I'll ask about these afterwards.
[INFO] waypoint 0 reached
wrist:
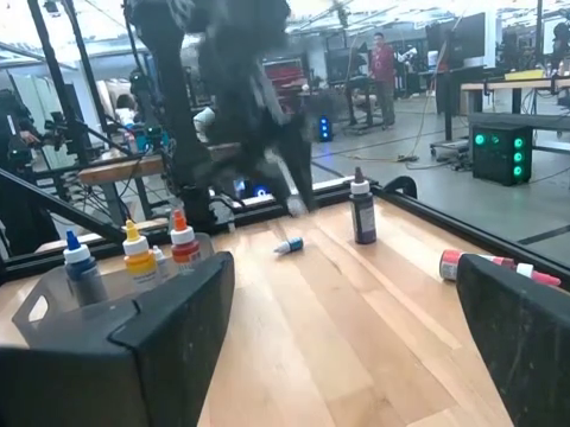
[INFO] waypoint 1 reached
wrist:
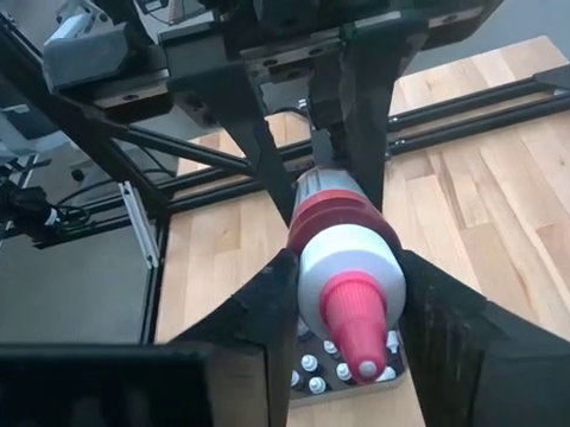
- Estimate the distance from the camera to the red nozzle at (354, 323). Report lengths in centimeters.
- ~7.9cm
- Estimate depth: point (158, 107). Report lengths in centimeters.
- ~18.6cm
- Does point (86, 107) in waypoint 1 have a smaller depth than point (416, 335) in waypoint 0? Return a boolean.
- true
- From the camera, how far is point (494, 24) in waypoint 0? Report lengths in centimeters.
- ~287.5cm
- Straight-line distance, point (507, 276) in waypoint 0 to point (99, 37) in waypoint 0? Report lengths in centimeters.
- ~397.6cm
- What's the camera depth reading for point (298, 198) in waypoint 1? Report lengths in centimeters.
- ~13.8cm
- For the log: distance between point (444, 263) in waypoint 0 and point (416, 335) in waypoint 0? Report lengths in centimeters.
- ~11.0cm
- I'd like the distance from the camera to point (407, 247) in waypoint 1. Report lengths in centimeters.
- ~54.1cm
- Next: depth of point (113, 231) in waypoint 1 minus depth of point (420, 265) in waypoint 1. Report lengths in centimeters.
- ~69.1cm
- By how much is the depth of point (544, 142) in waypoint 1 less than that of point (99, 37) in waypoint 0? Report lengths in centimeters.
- 281.3cm
